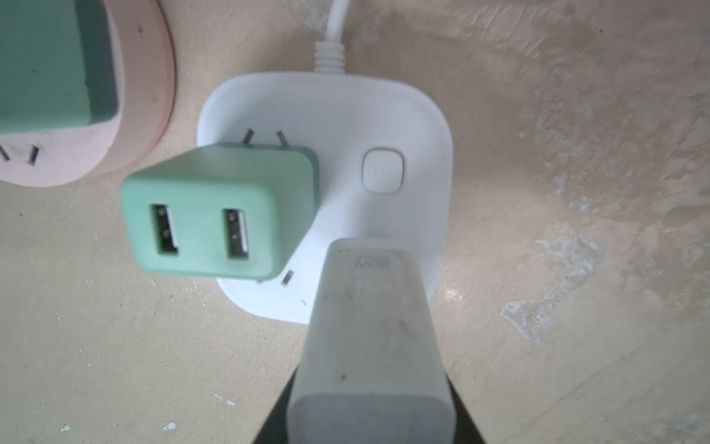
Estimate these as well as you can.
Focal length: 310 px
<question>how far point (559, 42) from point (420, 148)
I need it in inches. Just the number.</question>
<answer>2.9</answer>
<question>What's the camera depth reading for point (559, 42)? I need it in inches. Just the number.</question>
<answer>4.7</answer>
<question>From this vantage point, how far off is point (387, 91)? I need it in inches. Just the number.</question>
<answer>4.1</answer>
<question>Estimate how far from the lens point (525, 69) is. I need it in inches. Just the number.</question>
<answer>4.9</answer>
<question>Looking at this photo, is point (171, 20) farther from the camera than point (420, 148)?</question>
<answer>yes</answer>
